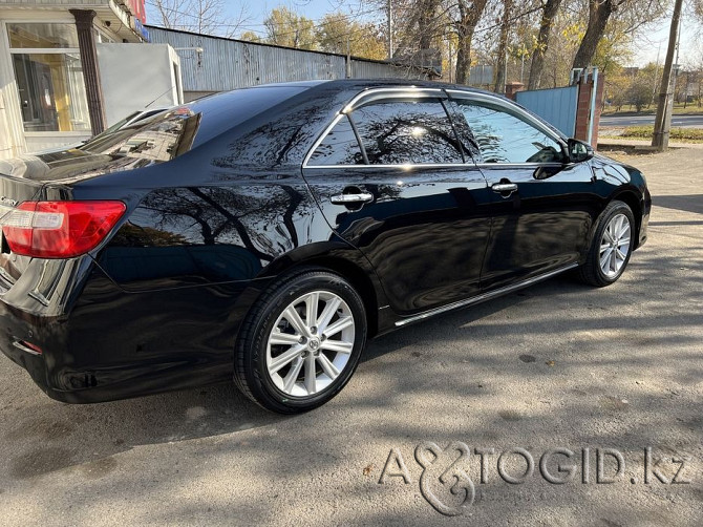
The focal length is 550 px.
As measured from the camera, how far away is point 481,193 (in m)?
3.48

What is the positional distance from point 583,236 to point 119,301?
3.48m

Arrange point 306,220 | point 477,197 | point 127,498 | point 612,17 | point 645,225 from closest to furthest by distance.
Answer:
point 127,498 → point 306,220 → point 477,197 → point 645,225 → point 612,17

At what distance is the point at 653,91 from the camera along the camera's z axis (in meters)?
71.8

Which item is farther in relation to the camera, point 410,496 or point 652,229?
point 652,229

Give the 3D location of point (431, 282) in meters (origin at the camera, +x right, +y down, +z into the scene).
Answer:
(0.48, 0.12, 3.34)

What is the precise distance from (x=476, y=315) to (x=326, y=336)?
1723 mm

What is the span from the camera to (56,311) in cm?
222

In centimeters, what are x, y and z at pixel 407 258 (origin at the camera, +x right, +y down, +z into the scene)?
(32, -3, 318)

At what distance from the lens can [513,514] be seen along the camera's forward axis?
2.18 metres

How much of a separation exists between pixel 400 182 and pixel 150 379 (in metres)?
1.64

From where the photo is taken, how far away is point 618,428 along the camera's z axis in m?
2.72

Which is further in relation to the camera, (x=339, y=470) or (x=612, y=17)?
(x=612, y=17)

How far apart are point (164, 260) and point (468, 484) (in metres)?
1.60

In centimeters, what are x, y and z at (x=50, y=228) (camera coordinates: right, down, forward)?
(-121, -14, 223)

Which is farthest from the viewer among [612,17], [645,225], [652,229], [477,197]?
[612,17]

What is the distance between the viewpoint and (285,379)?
2795 mm

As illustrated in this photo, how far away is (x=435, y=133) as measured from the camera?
3.41 meters

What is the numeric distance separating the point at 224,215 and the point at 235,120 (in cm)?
58

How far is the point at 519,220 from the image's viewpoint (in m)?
3.76

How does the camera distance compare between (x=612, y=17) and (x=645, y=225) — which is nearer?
(x=645, y=225)

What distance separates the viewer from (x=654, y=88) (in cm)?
7162

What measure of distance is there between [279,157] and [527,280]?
2.16 m
